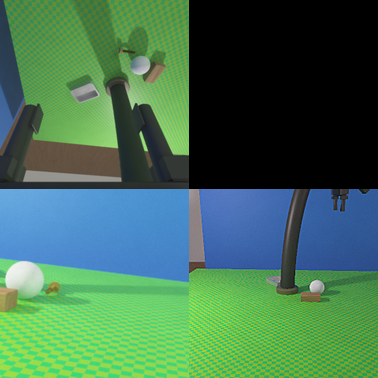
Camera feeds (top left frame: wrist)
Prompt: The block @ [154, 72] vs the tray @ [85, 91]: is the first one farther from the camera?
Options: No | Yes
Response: No

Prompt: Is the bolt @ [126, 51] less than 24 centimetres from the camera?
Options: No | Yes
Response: No

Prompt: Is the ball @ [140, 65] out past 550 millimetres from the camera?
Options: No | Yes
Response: No

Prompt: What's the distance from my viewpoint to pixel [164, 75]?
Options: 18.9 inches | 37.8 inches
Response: 18.9 inches

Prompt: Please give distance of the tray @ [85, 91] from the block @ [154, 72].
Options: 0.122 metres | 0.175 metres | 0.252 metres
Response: 0.252 metres

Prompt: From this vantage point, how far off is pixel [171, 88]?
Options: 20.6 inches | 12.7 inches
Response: 20.6 inches

